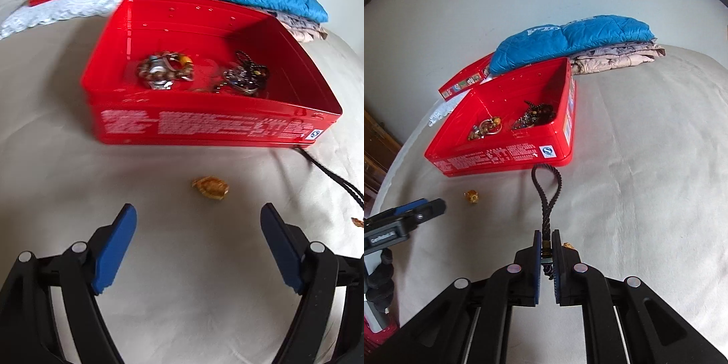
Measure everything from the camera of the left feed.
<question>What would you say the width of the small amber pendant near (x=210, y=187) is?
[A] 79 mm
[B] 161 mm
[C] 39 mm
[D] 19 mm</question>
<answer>D</answer>
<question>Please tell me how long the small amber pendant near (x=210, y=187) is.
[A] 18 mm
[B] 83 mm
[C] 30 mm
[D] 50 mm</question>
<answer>C</answer>
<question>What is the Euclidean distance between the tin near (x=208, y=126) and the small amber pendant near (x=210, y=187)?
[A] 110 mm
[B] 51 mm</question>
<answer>B</answer>
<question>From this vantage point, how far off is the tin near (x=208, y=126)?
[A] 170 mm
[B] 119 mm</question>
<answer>A</answer>
